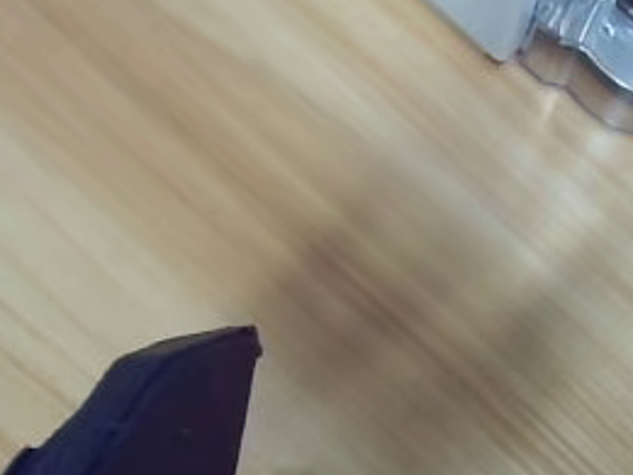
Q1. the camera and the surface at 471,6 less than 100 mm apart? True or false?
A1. False.

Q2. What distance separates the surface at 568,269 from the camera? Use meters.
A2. 0.242 m or so.

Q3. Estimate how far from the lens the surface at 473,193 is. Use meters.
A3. Depth: 0.252 m.

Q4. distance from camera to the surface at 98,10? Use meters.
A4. Close to 0.280 m.

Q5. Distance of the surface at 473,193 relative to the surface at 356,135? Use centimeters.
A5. 4.4 cm

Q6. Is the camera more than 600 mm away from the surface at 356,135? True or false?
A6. False.

